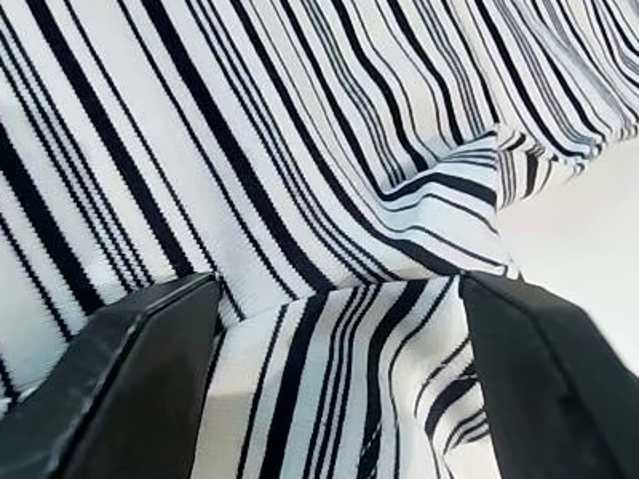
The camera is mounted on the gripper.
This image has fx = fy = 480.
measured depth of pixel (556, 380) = 0.061 m
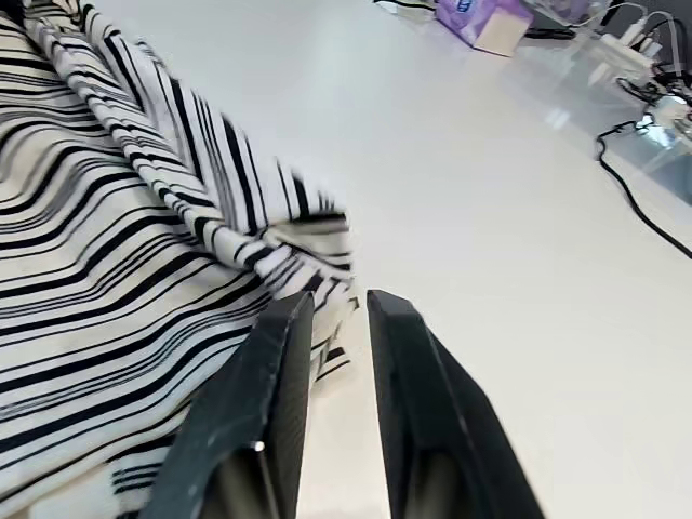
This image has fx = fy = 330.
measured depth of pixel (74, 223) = 0.143 m
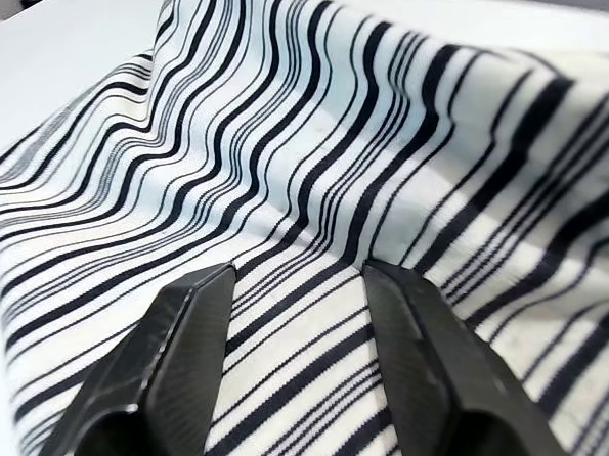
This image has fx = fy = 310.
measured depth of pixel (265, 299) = 0.098 m
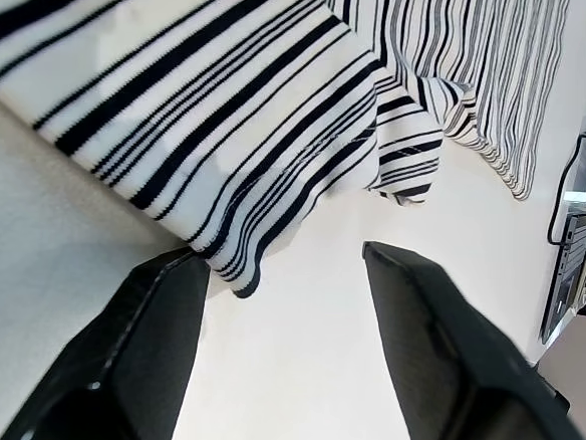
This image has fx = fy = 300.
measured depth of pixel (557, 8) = 0.280 m
